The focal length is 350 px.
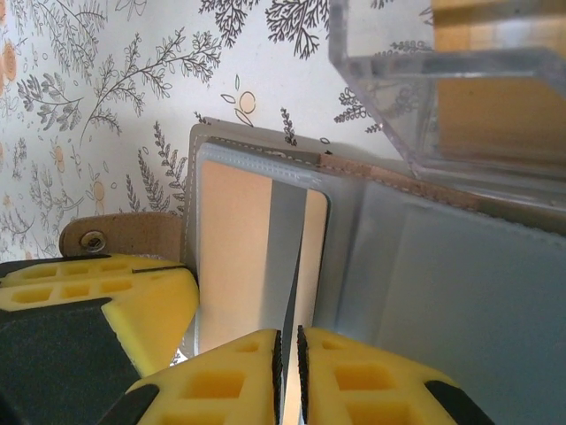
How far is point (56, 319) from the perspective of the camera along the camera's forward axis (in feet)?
0.31

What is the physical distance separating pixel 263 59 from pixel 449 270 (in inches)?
3.23

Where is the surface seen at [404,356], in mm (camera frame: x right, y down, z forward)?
(30, 36, 86)

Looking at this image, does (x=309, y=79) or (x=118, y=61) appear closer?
(x=309, y=79)

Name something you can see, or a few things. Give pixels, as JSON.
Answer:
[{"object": "clear plastic box", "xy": [442, 98]}]

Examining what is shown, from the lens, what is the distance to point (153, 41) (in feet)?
0.47

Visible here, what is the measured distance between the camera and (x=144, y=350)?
0.356 feet

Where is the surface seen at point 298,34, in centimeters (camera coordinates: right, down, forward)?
(0.4, -5.2, 10.0)

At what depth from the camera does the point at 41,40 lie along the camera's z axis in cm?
21.8

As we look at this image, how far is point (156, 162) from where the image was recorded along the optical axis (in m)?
0.15

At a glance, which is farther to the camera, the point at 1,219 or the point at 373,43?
the point at 1,219

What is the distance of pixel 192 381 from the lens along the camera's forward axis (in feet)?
0.22

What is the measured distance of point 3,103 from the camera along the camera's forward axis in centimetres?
28.6

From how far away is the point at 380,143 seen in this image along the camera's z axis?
0.09 metres

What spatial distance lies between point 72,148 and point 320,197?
18.9 centimetres

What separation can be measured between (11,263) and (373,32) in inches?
5.81

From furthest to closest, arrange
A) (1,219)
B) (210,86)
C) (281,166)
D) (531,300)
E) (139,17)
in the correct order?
(1,219) > (139,17) > (210,86) > (281,166) > (531,300)

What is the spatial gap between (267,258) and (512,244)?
6.4 centimetres
